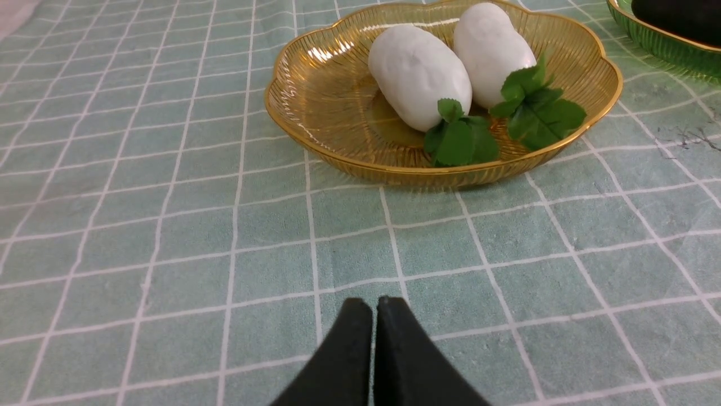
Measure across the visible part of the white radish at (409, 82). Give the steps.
Real size ≈ 5.6 cm
Edge pixels: (386, 99), (453, 53)
Size in pixels = √((453 − 386)² + (99 − 53)²) = 81 px
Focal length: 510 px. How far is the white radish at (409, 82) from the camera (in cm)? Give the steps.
Depth = focal length × real size ÷ size in pixels = 510 × 5.6 ÷ 81 = 35.3 cm
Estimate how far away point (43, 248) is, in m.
0.319
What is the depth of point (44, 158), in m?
0.395
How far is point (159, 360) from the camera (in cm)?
25.3
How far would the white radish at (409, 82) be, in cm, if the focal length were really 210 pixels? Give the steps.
Depth = focal length × real size ÷ size in pixels = 210 × 5.6 ÷ 81 = 14.5 cm
